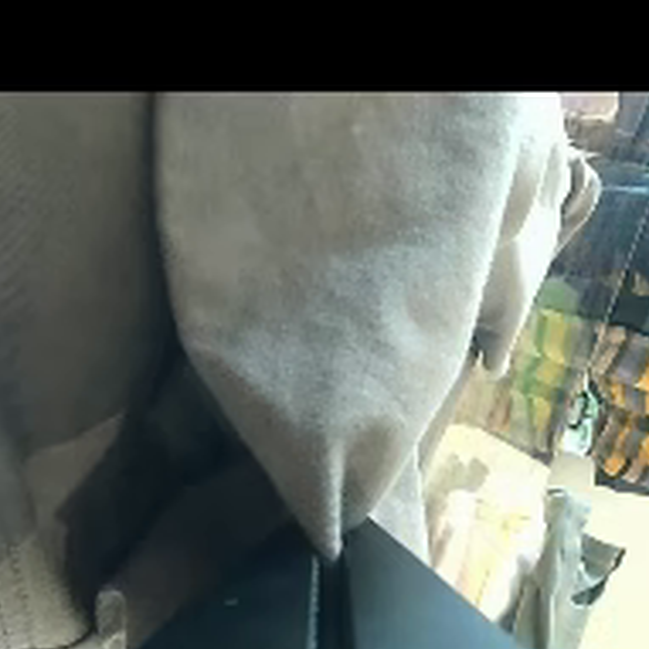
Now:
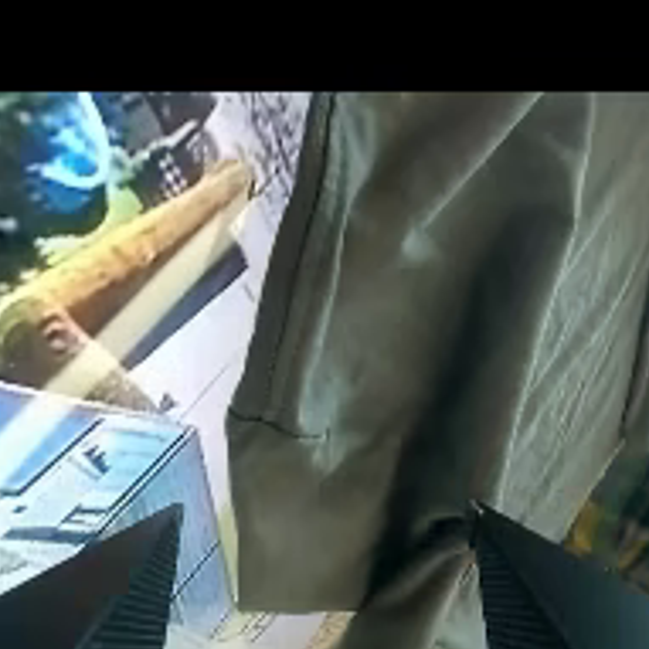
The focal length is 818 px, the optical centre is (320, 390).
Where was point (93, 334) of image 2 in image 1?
out of view
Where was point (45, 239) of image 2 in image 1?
out of view
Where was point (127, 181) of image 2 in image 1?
out of view
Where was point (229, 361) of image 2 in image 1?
out of view
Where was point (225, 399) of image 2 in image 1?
out of view
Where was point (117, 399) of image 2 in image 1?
out of view
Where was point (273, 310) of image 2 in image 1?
out of view
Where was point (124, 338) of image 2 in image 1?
out of view
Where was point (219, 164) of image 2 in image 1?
out of view
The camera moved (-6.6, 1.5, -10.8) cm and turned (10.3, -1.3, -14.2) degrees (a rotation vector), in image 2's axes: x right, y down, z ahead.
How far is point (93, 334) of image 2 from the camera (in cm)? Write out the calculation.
Match in image 1: out of view, so can't triangulate
Depth by eye: about 17.2 cm
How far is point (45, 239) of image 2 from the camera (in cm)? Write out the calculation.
Match in image 1: out of view, so can't triangulate
Depth by eye: about 15.2 cm
